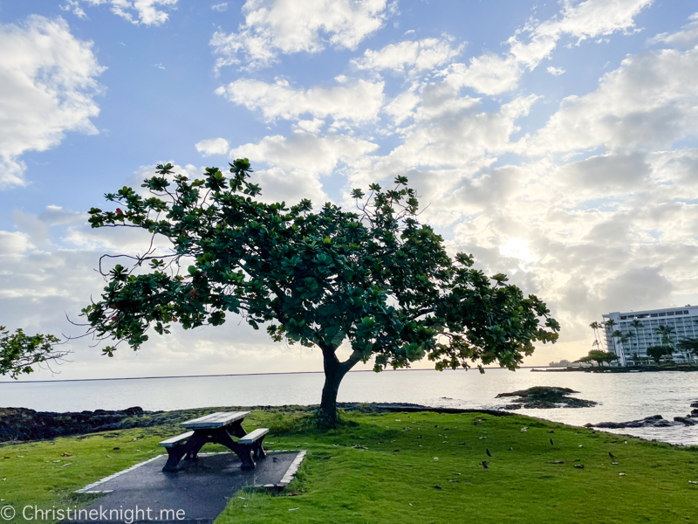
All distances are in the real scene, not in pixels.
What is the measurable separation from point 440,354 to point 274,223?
839 cm

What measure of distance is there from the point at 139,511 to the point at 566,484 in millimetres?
7937

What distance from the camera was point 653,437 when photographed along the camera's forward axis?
18.6 metres

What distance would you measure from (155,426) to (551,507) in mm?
20587

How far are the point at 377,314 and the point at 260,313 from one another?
344 cm

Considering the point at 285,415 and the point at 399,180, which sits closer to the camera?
the point at 399,180

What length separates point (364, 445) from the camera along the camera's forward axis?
1328cm

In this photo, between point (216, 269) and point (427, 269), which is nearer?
point (216, 269)

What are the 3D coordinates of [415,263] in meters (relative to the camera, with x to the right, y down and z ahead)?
(2.47, 0.05, 15.65)

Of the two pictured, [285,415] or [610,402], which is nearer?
[285,415]

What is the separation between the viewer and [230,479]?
351 inches

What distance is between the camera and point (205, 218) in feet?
45.0

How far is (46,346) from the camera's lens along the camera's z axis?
2125cm

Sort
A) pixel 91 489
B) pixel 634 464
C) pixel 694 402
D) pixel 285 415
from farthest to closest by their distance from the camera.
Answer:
1. pixel 694 402
2. pixel 285 415
3. pixel 634 464
4. pixel 91 489

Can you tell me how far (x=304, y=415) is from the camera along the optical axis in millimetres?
21016

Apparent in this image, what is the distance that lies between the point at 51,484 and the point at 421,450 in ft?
30.3

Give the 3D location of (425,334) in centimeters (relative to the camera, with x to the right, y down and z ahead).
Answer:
(192, 183, 1062)

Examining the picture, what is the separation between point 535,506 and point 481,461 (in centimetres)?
390

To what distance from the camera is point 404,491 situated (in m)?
7.88

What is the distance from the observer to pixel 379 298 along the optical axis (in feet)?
34.6

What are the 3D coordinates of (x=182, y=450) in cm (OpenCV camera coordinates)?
(-391, 442, 994)

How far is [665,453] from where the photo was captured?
11.1 meters

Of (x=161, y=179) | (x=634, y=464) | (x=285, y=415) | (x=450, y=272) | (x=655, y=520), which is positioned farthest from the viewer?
(x=285, y=415)
